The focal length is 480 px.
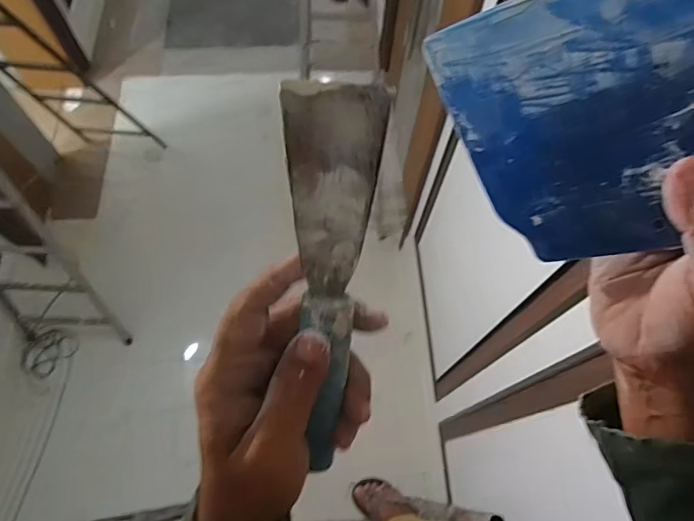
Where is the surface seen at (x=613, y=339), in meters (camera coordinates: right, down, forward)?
(0.137, 0.041, 0.250)

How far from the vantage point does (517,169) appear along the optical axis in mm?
248

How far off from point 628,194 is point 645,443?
137mm

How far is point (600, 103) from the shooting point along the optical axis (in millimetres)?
220

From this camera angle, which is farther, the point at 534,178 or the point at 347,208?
the point at 534,178

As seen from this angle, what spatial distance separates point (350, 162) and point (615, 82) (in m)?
0.124

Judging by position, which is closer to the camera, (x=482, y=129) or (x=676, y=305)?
(x=676, y=305)

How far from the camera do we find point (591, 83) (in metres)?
0.219

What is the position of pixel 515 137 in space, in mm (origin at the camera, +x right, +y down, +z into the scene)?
(84, -62, 242)

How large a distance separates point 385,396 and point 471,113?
8.378 ft

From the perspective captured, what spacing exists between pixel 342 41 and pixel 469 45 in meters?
2.365

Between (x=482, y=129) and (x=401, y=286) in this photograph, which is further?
(x=401, y=286)

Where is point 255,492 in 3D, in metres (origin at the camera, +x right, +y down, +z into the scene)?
(-0.043, 0.109, 0.223)

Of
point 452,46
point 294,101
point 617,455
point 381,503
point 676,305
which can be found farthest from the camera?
point 381,503

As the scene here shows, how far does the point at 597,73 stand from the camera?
0.216 metres

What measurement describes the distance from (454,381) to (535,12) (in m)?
2.288

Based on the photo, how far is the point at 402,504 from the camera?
1181mm

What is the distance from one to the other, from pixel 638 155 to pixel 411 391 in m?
2.523

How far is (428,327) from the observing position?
8.656ft

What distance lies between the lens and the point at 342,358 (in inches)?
9.14

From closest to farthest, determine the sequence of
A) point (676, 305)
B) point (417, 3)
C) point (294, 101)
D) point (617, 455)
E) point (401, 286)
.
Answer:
point (294, 101) < point (676, 305) < point (617, 455) < point (417, 3) < point (401, 286)

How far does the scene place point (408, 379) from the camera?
2626mm

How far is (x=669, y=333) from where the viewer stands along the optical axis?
0.708 feet
